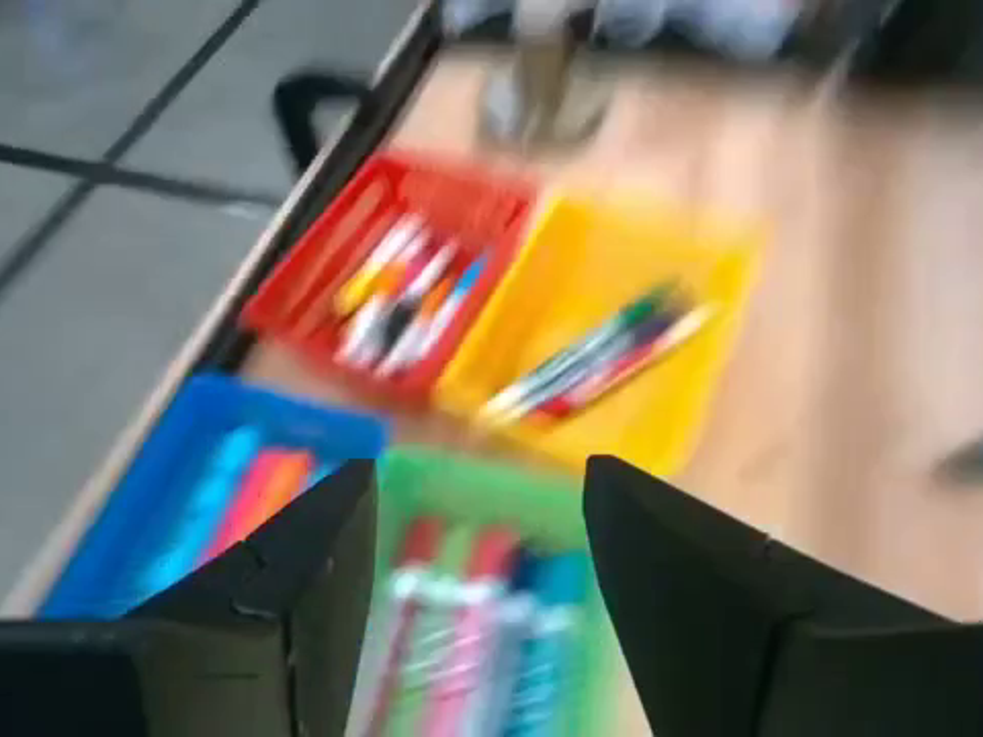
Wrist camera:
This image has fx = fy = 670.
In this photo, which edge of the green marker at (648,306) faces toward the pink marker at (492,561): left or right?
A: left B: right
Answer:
A
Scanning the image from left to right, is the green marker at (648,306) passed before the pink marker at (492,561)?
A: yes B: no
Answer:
B
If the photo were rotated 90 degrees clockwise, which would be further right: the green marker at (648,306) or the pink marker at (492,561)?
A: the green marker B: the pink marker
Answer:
A
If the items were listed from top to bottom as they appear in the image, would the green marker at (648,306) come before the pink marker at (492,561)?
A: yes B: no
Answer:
A
